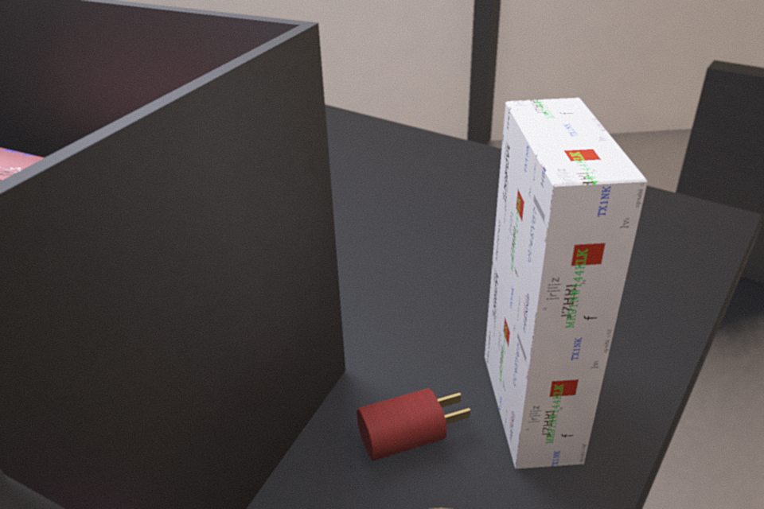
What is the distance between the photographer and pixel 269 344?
1.090ft

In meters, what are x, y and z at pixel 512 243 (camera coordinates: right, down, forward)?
(0.067, -0.005, 0.342)

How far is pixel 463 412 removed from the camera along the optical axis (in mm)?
380

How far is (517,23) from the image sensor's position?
258.8 cm

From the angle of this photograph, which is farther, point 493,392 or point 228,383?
point 493,392

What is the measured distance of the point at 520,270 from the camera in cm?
32.9

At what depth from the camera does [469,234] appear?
56.1cm

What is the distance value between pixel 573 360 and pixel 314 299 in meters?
0.139

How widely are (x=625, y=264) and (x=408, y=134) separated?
1.521ft

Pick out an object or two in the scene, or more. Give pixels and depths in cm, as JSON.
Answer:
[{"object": "plug", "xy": [406, 422], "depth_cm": 36.4}]

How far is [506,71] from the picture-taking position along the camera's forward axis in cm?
269.5

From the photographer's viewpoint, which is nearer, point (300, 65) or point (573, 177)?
point (573, 177)

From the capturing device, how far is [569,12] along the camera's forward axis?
2.580 m

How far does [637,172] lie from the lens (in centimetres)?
27.2

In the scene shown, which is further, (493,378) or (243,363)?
(493,378)

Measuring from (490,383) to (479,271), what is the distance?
0.392 feet

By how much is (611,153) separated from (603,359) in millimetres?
100

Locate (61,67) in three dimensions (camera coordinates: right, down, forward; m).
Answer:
(-0.185, -0.108, 0.387)
